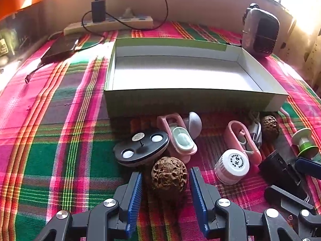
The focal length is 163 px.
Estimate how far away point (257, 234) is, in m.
0.06
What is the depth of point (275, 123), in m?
0.15
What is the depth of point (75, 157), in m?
0.13
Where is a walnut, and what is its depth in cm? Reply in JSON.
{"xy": [169, 175], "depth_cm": 10.5}
